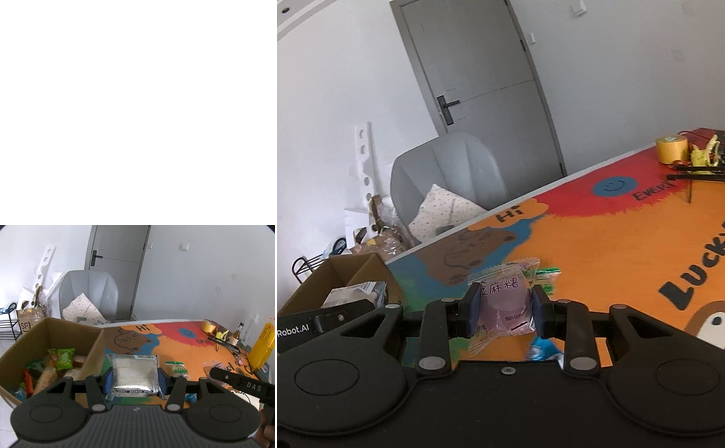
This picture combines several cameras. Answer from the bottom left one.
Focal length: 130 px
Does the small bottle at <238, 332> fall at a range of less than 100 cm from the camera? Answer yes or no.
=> yes
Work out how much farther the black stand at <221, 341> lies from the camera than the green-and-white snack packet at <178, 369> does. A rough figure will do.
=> ~25 cm
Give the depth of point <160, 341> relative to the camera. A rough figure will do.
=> ~45 cm
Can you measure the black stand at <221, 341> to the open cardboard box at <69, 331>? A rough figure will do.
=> ~66 cm
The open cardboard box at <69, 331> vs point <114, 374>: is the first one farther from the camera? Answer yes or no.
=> yes
